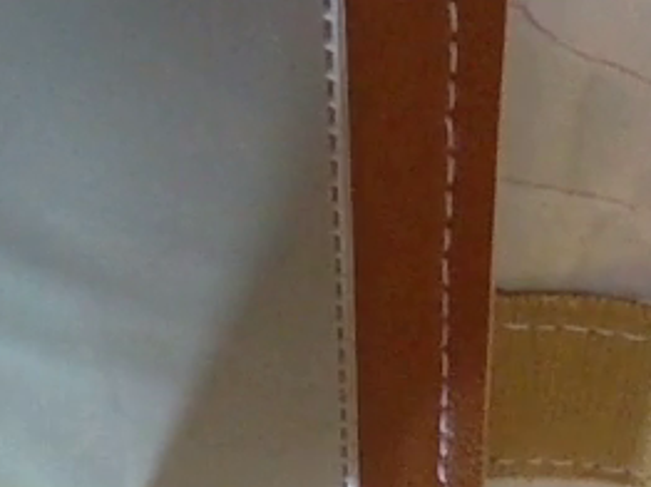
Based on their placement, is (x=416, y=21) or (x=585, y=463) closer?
(x=416, y=21)

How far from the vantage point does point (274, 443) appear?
90mm

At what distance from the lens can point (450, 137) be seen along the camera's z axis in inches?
3.03

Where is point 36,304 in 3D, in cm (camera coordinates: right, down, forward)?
(-2.3, 0.5, 8.3)

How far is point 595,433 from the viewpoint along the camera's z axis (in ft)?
0.309

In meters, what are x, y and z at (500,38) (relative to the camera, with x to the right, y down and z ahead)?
(0.013, -0.016, 0.074)

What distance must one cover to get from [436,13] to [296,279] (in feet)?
0.081

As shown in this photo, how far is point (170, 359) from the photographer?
0.282 ft

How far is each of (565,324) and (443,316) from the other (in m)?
0.012

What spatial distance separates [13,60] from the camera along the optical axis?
7.4 cm

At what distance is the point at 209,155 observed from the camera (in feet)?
0.253

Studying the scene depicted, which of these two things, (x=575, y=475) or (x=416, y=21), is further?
(x=575, y=475)

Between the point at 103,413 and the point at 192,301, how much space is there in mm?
14

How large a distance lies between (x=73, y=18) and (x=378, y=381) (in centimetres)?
3.9

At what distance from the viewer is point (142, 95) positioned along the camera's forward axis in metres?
0.075

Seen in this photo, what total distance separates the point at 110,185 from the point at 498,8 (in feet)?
0.108

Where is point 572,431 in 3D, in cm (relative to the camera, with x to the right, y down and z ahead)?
(2.4, 1.8, 9.4)

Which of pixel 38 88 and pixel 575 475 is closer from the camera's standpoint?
pixel 38 88

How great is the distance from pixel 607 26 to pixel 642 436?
42 mm

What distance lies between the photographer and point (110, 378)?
8.7 centimetres

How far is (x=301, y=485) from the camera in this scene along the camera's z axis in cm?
9.2
